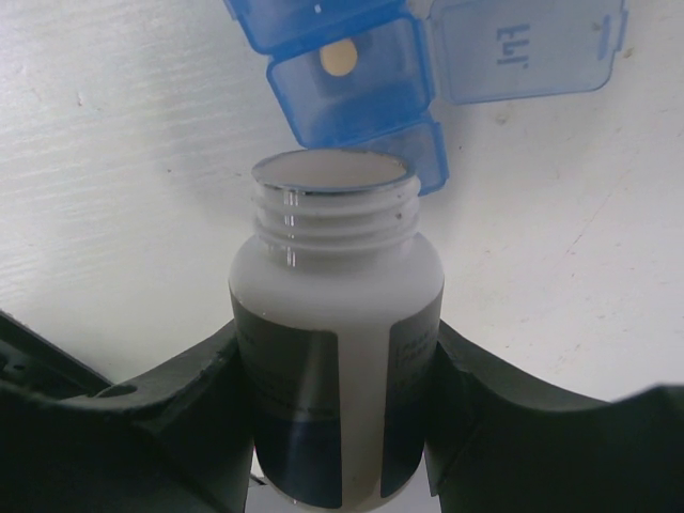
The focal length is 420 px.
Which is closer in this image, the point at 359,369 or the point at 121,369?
the point at 359,369

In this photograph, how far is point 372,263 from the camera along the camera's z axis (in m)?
0.089

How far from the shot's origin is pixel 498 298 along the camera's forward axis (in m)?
0.220

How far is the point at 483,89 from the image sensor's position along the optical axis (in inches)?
4.10

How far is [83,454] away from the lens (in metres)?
0.049

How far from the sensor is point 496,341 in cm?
25.7

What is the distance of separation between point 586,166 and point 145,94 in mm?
155

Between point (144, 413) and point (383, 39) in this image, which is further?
point (383, 39)

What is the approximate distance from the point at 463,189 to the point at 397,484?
4.15 inches

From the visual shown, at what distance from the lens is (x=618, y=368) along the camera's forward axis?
0.993 feet

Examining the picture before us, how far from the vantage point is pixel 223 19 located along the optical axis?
109 mm

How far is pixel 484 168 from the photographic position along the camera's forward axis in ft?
0.504

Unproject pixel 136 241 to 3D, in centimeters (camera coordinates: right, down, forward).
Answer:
(-8.5, -0.8, 16.9)

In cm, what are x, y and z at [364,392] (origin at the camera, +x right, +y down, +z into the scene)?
(0.5, 3.0, 9.3)

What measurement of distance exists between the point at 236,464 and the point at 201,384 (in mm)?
33

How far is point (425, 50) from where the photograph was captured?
0.332 ft

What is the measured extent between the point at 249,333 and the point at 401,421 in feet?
0.141

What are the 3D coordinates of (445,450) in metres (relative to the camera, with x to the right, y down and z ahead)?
(0.024, 0.045, 0.097)

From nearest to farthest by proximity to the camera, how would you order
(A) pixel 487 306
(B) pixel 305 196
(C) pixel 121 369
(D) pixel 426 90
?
(B) pixel 305 196, (D) pixel 426 90, (A) pixel 487 306, (C) pixel 121 369

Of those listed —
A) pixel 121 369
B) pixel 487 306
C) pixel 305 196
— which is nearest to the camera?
pixel 305 196

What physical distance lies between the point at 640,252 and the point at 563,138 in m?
0.093

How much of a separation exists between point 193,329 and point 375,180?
0.166 metres

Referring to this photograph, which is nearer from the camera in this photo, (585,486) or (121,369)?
(585,486)
